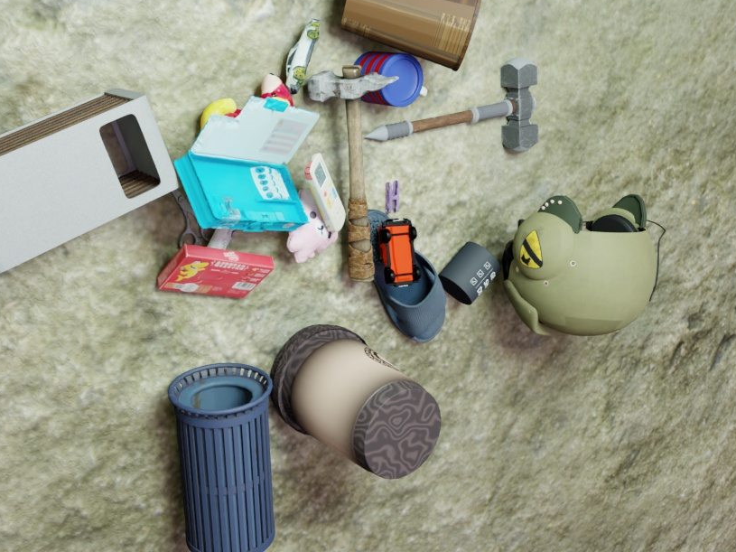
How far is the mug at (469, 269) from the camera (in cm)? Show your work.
Edges: (489, 251), (449, 295)
Real size parallel to the image plane ≈ 9.7 cm
Size in pixels = √((489 − 449)² + (295 − 251)²) = 59 px
Focal length ≈ 830 px
Distance = focal length × real size / size in pixels = 830 × 9.7 / 59 = 136.5 cm
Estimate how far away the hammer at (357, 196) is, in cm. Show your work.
Edges: (375, 72), (350, 278)
Real size parallel to the image plane ≈ 29.4 cm
Size in pixels = √((375 − 350)² + (278 − 72)²) = 208 px
Distance = focal length × real size / size in pixels = 830 × 29.4 / 208 = 117.3 cm
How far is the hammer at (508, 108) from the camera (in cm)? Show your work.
Edges: (370, 140), (528, 60)
Real size parallel to the image plane ≈ 27.6 cm
Size in pixels = √((528 − 370)² + (140 − 60)²) = 177 px
Distance = focal length × real size / size in pixels = 830 × 27.6 / 177 = 129.4 cm
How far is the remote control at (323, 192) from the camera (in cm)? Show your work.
Edges: (310, 159), (340, 229)
Real size parallel to the image plane ≈ 10.5 cm
Size in pixels = √((340 − 310)² + (229 − 159)²) = 76 px
Distance = focal length × real size / size in pixels = 830 × 10.5 / 76 = 114.7 cm
